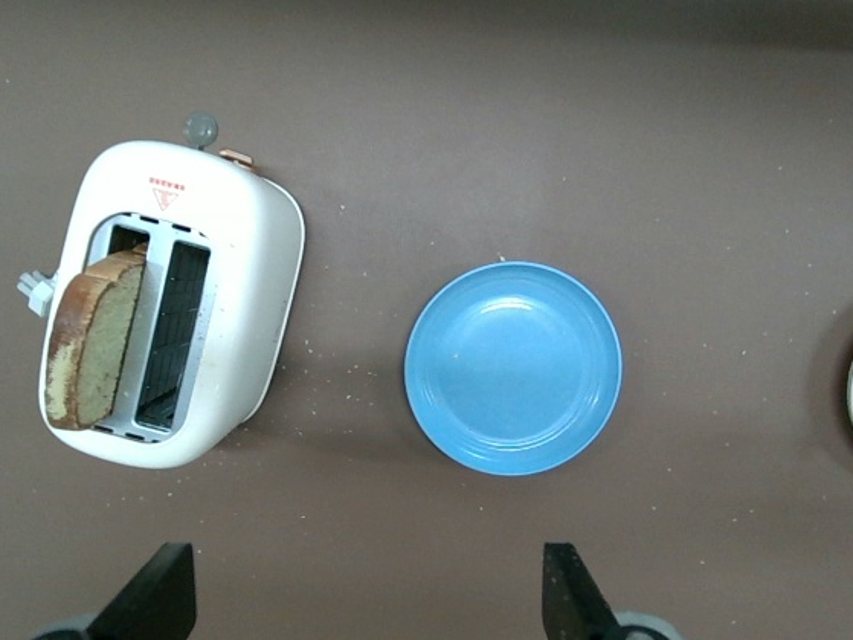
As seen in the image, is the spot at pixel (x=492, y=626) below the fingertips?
Yes

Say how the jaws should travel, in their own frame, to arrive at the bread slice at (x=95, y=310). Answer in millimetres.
Left 167 mm, then up 59 mm, then forward 174 mm

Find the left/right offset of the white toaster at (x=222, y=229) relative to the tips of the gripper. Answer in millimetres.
Left 112 mm

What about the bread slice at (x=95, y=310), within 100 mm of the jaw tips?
No

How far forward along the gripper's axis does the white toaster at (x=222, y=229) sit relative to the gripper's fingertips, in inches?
9.1 in

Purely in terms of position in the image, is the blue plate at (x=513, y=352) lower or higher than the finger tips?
Higher

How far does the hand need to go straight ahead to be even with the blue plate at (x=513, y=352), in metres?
0.392 m

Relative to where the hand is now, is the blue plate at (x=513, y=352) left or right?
Right

